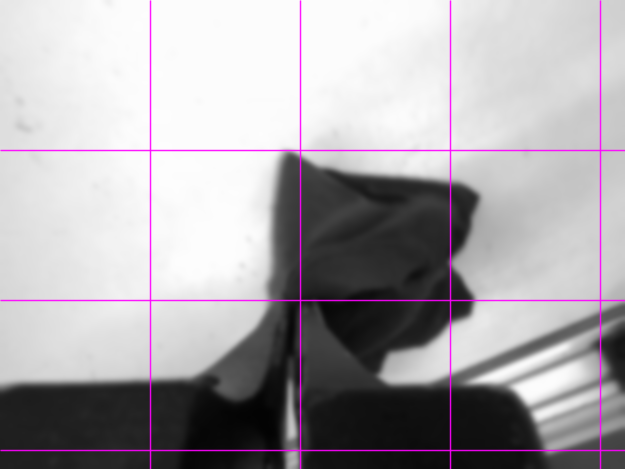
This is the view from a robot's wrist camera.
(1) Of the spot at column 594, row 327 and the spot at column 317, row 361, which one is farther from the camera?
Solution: The spot at column 594, row 327 is more distant.
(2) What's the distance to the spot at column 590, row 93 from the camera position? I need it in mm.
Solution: Depth: 346mm.
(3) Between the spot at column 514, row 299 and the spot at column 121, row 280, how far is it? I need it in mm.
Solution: It comes to 419mm.
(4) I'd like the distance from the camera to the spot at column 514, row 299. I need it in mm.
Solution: Close to 357mm.
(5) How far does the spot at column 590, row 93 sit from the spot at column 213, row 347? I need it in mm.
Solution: About 448mm.
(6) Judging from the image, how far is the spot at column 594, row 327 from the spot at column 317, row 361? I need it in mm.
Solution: Around 365mm.
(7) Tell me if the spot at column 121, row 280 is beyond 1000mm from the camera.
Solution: No.
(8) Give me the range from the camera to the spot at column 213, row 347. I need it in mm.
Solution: 413mm, roughly.
